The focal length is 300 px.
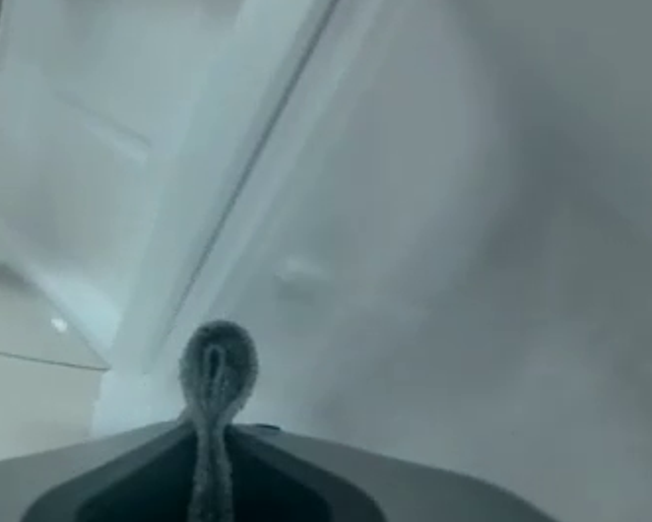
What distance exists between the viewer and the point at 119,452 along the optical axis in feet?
0.189

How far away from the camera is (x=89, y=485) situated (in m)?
0.042

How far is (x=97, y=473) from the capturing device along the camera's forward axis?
0.046 meters

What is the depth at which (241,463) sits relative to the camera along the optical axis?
0.077 m

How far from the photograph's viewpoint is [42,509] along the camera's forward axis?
29 mm
